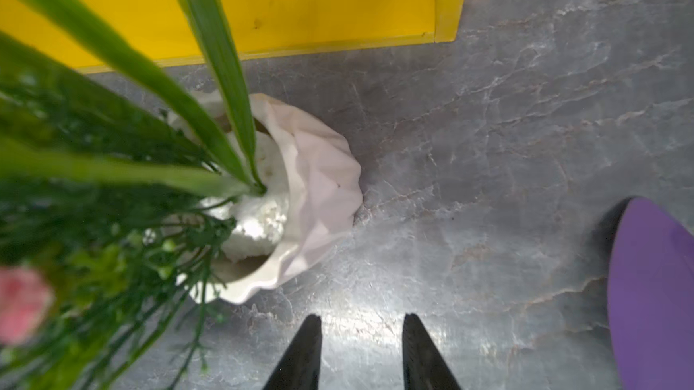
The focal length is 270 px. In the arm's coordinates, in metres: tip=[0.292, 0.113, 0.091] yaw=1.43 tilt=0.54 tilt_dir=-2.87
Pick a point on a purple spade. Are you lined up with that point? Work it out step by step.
Purple spade: pixel (673, 299)
Going straight down, the gripper lands at: (388, 267)
Error right in the image ≈ 0.136 m
Error up in the image ≈ 0.000 m
Image right, in the arm's axes = (cos(yaw), sin(yaw)) = (cos(1.43), sin(1.43)) = (0.140, 0.990)
Image up, in the arm's axes = (-sin(yaw), cos(yaw)) = (-0.990, 0.140)
Move = error right × image right + error up × image up = 0.136 × (0.140, 0.990) + 0.000 × (-0.990, 0.140) = (0.019, 0.135) m
New position = tip + move = (0.292, 0.113) + (0.019, 0.135) = (0.311, 0.248) m
Length of the move = √(0.019² + 0.135²) = 0.136 m
Lined up (within 0.02 m)? 0.136 ≥ 0.02, so no
